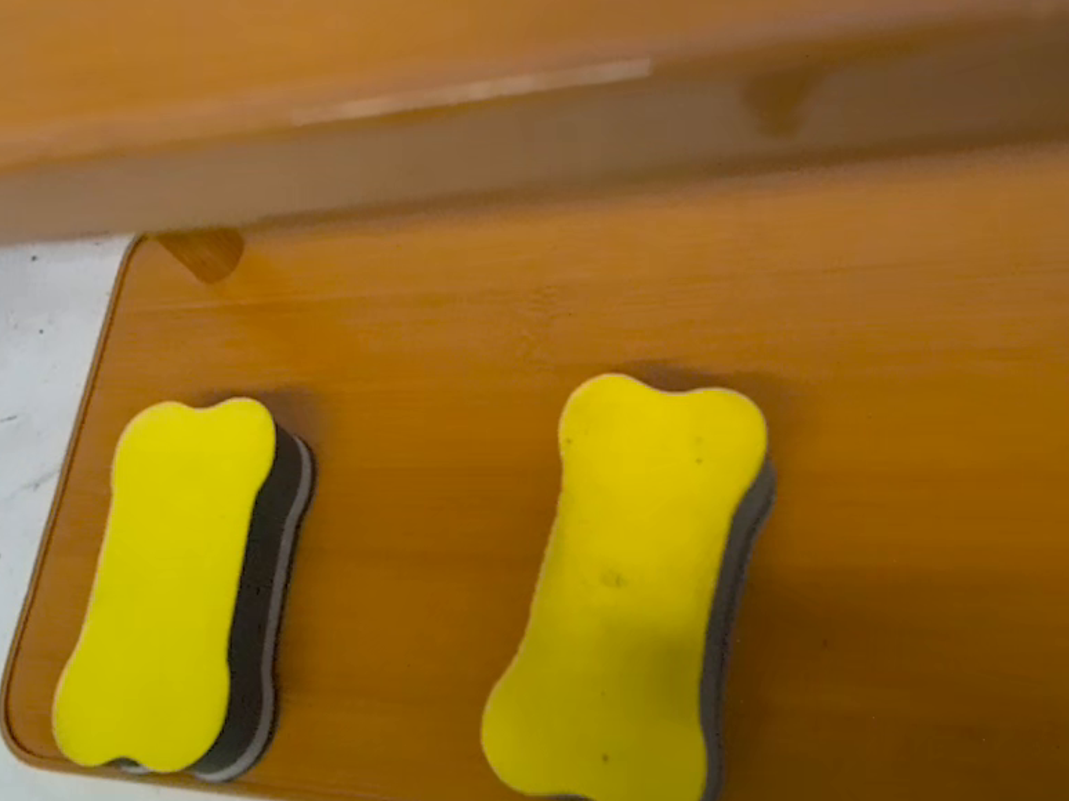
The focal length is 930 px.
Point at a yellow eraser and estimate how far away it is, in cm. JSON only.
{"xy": [600, 707], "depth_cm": 15.3}
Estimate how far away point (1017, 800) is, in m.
0.148
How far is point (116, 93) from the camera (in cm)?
6.7
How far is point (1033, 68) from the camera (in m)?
0.048
